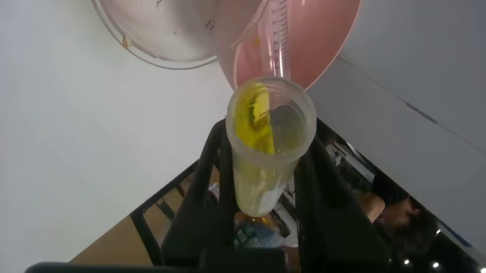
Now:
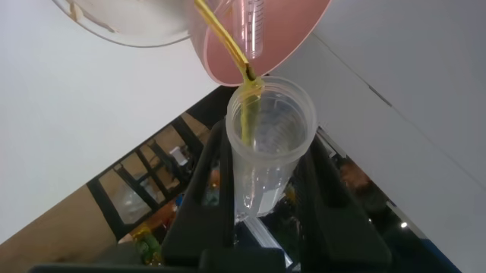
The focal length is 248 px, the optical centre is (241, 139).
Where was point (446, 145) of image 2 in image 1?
out of view
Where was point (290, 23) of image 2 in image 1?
[314, 48]
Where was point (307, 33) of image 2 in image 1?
[332, 56]
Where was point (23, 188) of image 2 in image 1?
[79, 216]
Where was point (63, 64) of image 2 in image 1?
[114, 101]
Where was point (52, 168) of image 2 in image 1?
[102, 198]
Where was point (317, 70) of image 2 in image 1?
[349, 93]
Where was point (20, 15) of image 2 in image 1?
[84, 63]
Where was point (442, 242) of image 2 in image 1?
out of view
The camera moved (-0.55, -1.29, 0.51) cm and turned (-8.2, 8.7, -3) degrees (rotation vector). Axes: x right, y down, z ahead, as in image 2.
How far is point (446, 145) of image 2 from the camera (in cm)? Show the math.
Match in image 1: out of view, so can't triangulate
Estimated depth ≈ 33.0 cm
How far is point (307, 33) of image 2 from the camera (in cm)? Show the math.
Match in image 1: (332, 56)
Lens distortion: small
Corrected for the turn = (332, 56) rotated by (8.2, -8.7, 3) degrees = (300, 23)
Parallax in y = 23 − 33 = -10 px
Pixels from centre = 23 − 139 = -116 px
Depth = (focal length × move down − pixels from centre × move ahead) ÷ parallax = (248 × (-1.29) − (-116) × 0.51) ÷ (-10) = (-319.92 − (-59.16)) ÷ (-10) = -260.76 ÷ (-10) = 26.1 cm
